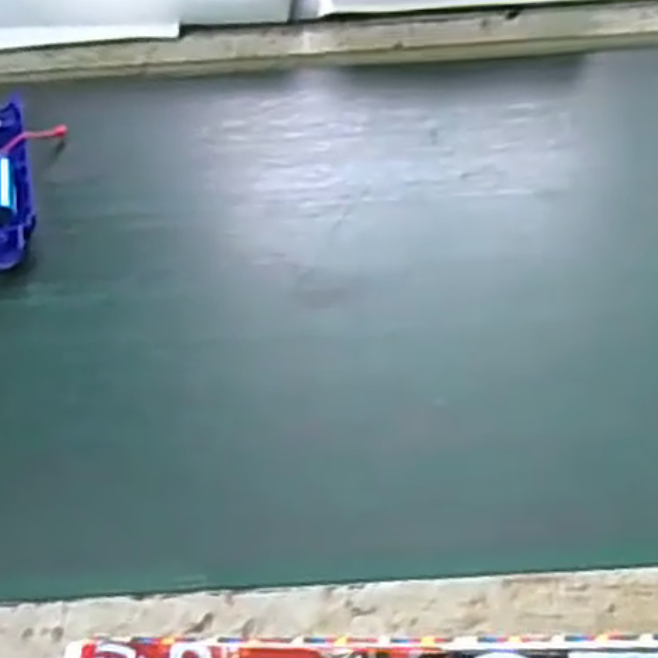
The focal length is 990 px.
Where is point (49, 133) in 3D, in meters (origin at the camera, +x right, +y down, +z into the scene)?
(-0.184, -0.129, 0.645)

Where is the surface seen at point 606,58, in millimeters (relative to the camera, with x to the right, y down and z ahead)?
(195, -190, 680)

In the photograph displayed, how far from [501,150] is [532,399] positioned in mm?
199

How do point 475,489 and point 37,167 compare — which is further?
point 37,167

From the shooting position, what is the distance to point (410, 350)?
0.500 metres

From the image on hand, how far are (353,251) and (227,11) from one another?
0.271m

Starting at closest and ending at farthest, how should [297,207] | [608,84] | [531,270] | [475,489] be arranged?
[475,489], [531,270], [297,207], [608,84]

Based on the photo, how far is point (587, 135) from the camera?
61.5 centimetres

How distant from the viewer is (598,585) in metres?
0.402

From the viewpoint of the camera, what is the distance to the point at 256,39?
71.4cm

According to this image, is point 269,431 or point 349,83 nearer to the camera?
point 269,431

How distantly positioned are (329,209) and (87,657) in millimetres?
302

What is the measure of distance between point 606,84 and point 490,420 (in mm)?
300

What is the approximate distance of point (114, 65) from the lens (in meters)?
0.704

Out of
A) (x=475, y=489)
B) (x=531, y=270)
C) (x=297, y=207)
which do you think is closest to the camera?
(x=475, y=489)

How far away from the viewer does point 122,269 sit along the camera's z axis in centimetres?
56.5

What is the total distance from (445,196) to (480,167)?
37mm

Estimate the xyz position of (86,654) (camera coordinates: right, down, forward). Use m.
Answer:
(-0.090, 0.120, 0.373)

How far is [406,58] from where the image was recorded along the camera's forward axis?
27.40 inches

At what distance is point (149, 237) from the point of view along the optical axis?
1.916ft

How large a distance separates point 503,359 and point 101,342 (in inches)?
8.17

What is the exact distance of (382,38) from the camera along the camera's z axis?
710 millimetres

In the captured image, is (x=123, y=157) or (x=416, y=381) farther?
(x=123, y=157)
